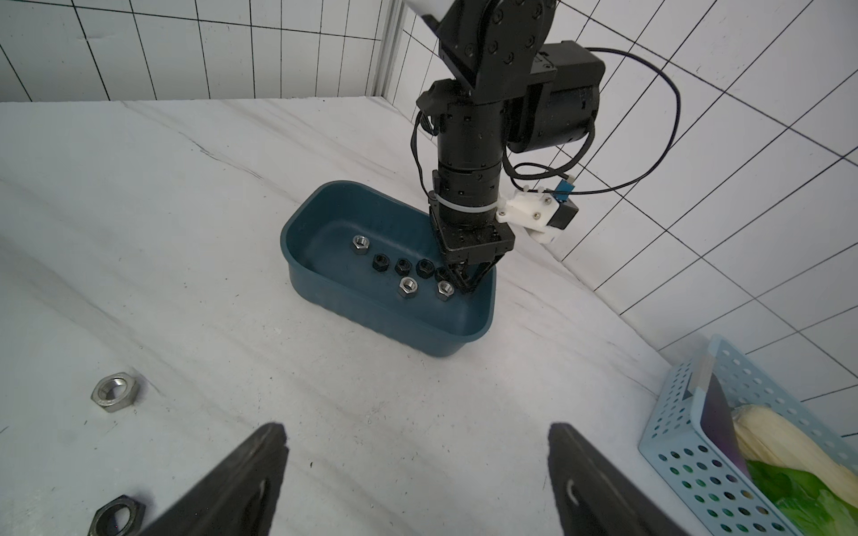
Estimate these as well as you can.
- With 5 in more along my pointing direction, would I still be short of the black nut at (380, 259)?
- yep
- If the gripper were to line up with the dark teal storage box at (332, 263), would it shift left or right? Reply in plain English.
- The dark teal storage box at (332, 263) lies to the gripper's left.
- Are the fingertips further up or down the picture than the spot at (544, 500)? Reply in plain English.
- The fingertips are further up in the picture.
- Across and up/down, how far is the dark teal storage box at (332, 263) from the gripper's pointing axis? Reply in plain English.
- The alignment correction needed for the dark teal storage box at (332, 263) in the gripper frame is 11.4 cm left and 8.2 cm down.
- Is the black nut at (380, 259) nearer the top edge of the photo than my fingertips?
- Yep.
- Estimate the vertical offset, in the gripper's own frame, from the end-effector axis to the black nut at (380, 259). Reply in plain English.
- The up/down offset of the black nut at (380, 259) from the tool axis, in the gripper's own frame, is 8.8 cm down.
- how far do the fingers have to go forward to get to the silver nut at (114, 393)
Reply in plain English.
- In the gripper's forward direction, the gap from the tips to the silver nut at (114, 393) measures 11.0 cm.
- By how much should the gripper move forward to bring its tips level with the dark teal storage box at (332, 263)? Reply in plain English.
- Depth-wise, along the approach, the dark teal storage box at (332, 263) lies in front of the fingers by 29.1 cm.
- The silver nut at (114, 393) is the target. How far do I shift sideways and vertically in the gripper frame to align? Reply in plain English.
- The in-plane displacement from the gripper axis to the silver nut at (114, 393) amounts to 24.6 cm left and 10.5 cm down.
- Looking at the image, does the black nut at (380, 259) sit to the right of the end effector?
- nope
